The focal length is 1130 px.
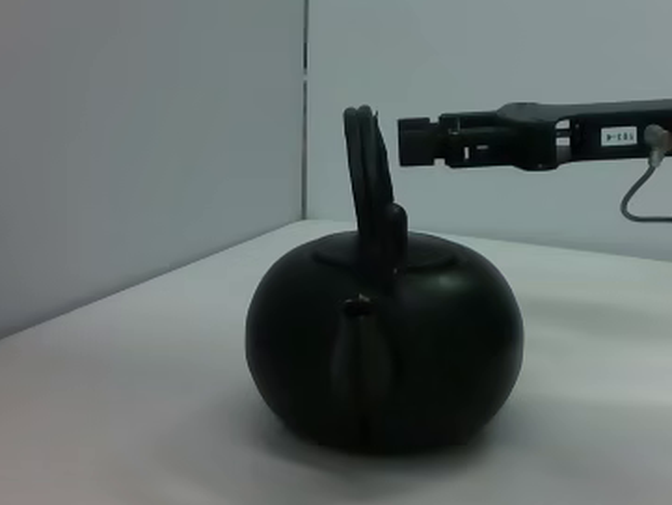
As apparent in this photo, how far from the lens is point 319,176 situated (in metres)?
0.995

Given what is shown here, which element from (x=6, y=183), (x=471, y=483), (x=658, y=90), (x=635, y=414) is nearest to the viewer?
(x=471, y=483)

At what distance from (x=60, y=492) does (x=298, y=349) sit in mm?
117

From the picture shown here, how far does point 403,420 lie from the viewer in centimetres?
48.8

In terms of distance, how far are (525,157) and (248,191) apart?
0.378 m

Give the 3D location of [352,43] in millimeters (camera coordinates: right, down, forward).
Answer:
(14, -177, 954)

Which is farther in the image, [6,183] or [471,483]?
[6,183]

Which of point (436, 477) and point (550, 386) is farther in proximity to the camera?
point (550, 386)

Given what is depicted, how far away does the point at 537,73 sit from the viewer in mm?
891

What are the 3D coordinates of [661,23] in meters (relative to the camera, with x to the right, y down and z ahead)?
(0.243, -0.171, 0.841)

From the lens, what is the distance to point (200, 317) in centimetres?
72.8

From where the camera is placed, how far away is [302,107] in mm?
978

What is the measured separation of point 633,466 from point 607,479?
0.020m

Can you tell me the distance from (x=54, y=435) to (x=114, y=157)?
0.849 ft

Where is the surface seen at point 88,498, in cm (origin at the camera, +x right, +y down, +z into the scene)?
(-10.4, 10.3, 48.5)

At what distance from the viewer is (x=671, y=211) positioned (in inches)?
34.33

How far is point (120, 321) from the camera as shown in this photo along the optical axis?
71.9cm

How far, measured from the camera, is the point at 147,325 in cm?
71.1

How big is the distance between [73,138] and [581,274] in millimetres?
374

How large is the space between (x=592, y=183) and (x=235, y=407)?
0.421 m

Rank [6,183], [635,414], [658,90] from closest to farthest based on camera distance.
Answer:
[635,414]
[6,183]
[658,90]

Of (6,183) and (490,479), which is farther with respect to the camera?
(6,183)

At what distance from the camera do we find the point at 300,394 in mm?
489
